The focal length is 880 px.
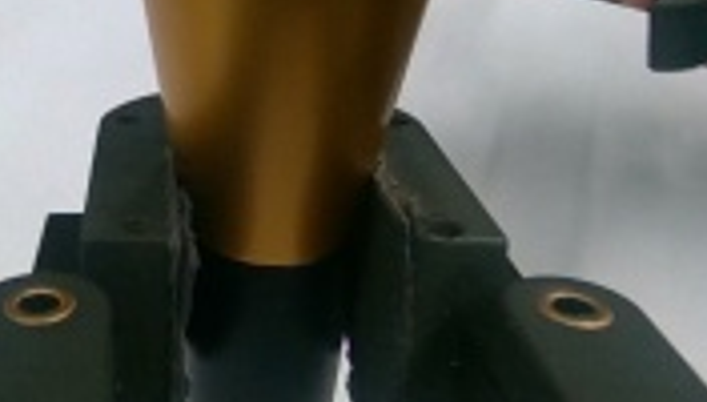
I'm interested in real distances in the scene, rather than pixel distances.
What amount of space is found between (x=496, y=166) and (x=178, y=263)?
1.034 ft

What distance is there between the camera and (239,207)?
0.277ft

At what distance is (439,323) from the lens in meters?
0.081

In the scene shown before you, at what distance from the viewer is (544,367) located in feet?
0.227

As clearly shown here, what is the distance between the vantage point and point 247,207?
3.31 inches

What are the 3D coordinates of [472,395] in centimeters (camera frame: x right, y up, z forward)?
(1.0, -1.7, 8.2)

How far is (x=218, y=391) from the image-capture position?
95 millimetres

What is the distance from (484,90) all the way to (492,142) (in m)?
0.042

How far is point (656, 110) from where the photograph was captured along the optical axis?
0.448m

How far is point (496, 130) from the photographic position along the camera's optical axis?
40.6cm

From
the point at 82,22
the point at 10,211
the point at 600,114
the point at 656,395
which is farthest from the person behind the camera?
the point at 600,114

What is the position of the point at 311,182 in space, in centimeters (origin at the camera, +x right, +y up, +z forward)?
(-0.4, 0.2, 8.3)

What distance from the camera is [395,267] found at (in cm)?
8.2

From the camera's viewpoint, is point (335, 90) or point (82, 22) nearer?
point (335, 90)

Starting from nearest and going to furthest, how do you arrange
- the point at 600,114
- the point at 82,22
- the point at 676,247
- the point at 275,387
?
1. the point at 275,387
2. the point at 676,247
3. the point at 82,22
4. the point at 600,114

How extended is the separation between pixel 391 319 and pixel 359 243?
1.2 cm

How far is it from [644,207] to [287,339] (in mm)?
318

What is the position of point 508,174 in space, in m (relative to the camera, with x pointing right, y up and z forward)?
(0.062, 0.012, 0.381)

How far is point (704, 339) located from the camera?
332mm

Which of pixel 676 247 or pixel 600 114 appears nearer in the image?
pixel 676 247

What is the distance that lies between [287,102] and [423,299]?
0.069 feet

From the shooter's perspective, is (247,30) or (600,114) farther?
(600,114)
